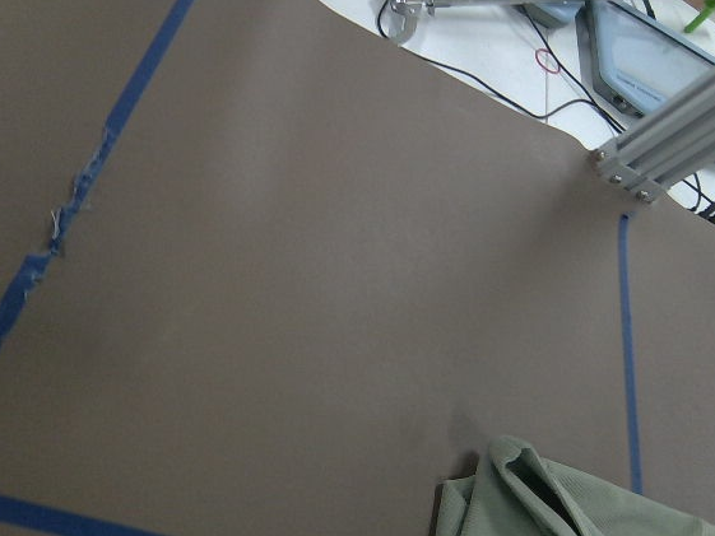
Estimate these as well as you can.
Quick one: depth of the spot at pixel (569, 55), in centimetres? It's about 82.6 cm away.
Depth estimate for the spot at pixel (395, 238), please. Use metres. It's roughly 0.398 m from the lens.
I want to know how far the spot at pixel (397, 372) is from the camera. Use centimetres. Close to 35.3 cm.
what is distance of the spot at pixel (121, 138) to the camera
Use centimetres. Roughly 33.6 cm.
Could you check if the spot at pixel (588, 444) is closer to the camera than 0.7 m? Yes.
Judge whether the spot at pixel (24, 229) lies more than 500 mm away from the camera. No.
